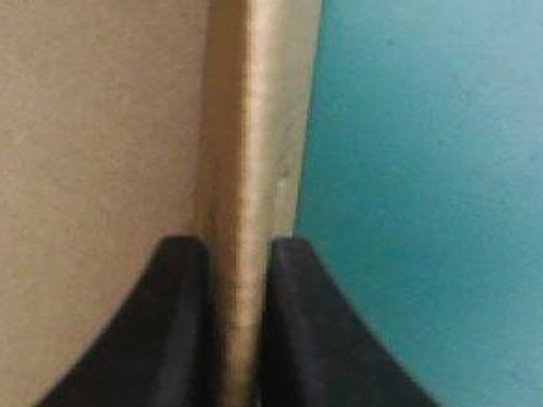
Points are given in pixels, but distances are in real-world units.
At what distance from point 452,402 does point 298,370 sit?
119 mm

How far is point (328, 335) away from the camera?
9.6cm

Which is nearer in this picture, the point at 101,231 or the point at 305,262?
the point at 305,262

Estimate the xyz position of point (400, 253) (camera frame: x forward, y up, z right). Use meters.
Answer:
(0.199, -0.010, 0.027)

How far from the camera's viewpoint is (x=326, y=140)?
0.645 feet

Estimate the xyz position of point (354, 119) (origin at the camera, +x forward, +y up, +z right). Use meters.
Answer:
(0.195, 0.018, 0.018)

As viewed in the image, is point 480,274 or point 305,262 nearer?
point 305,262

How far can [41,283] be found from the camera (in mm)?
203

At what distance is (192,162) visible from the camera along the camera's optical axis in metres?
0.196

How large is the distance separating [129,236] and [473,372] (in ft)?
0.252

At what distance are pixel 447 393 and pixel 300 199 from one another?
50 millimetres

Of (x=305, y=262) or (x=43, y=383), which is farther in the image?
(x=43, y=383)

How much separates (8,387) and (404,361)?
86 millimetres

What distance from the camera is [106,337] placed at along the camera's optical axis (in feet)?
0.309

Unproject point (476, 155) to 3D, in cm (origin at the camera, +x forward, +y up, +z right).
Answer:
(19.4, 1.0, 4.3)

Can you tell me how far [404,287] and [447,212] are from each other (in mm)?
18

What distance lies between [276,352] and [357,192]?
99mm

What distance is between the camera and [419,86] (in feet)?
0.633

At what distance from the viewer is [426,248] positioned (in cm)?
19.8

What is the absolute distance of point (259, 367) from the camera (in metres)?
0.113

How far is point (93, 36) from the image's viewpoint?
19.3 cm
